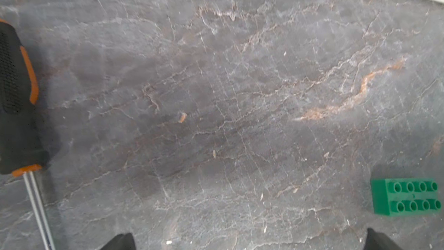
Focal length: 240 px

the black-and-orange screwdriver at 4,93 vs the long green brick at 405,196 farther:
The long green brick
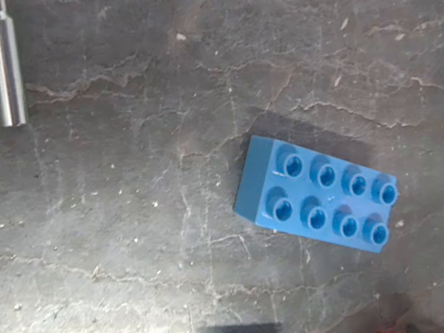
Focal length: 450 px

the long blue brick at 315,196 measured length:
6.7 cm
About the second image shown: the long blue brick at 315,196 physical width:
3.1 cm
